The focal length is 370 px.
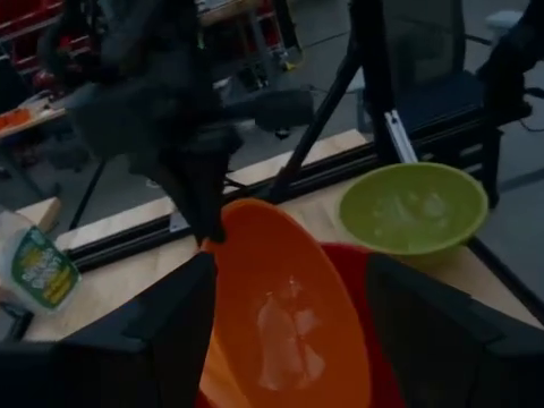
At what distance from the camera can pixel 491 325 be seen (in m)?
0.065

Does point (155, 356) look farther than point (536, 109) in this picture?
No

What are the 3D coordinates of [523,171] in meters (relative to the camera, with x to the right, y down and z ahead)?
(1.223, -0.157, 1.792)

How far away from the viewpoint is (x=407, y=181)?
0.550 metres

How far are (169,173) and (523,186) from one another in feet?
6.327

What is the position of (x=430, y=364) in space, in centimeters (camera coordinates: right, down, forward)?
(3.3, 3.3, 7.5)

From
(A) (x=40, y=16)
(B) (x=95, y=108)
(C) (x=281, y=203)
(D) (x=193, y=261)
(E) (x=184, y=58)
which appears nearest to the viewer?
(D) (x=193, y=261)

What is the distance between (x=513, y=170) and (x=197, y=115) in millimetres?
2018

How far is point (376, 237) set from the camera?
537 millimetres

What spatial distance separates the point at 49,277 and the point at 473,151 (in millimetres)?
812

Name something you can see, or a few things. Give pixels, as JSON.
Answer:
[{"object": "orange bowl", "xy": [287, 306]}]

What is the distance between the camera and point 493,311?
0.233 feet

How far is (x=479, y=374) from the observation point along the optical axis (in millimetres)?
61

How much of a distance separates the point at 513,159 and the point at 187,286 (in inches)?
87.17

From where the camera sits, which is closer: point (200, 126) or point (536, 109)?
point (200, 126)

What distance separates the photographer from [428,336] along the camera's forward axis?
0.075 metres

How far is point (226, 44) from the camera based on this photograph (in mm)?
3386

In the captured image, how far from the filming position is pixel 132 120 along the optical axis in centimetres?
18.2
